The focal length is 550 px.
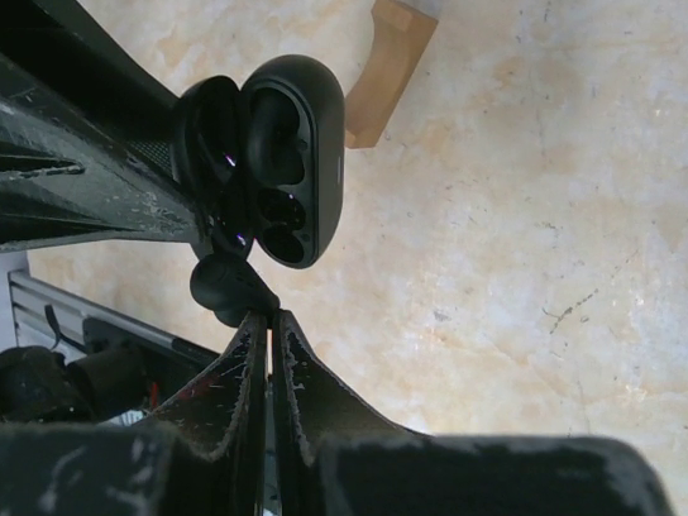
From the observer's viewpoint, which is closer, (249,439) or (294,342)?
(249,439)

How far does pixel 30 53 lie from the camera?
0.142m

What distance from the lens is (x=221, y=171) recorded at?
14.3cm

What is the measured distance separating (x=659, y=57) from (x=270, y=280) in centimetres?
26.3

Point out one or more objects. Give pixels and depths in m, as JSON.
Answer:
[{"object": "black earbud", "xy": [225, 287], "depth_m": 0.146}, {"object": "black charging case", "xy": [296, 156], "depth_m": 0.142}]

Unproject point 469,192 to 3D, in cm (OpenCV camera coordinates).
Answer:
(6.5, -3.4, 29.3)

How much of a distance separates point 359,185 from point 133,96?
0.647ft

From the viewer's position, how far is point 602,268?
0.263 m

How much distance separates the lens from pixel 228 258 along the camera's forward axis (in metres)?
0.149

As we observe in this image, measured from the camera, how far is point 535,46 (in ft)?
0.852

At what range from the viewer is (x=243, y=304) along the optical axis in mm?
144

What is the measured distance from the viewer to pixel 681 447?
260mm

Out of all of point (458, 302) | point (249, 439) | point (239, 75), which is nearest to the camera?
point (249, 439)

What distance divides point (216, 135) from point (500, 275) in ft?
0.641

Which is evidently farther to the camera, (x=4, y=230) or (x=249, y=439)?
(x=4, y=230)

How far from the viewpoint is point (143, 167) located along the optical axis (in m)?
0.133

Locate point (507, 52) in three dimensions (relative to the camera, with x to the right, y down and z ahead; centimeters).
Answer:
(7.7, -9.8, 26.7)

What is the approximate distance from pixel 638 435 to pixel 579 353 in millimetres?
44
